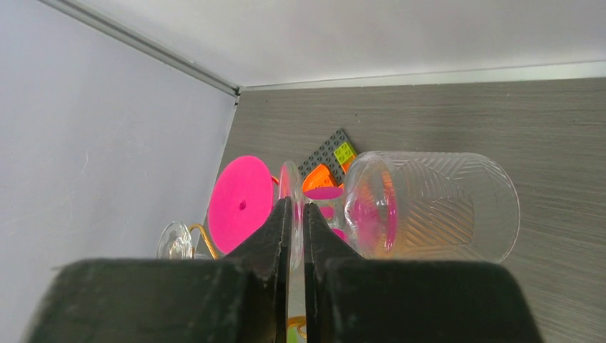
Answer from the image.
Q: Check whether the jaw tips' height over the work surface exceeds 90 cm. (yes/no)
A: no
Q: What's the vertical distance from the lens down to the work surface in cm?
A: 48.7 cm
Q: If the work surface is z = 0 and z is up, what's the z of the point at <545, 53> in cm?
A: 2.1 cm
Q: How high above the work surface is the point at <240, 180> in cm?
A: 34.3 cm
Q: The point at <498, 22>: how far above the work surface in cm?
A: 10.1 cm
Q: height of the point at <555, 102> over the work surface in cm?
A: 0.0 cm
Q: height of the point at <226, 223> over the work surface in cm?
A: 34.0 cm
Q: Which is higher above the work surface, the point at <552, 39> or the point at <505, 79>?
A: the point at <552, 39>
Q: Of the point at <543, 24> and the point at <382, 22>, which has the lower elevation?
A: the point at <543, 24>
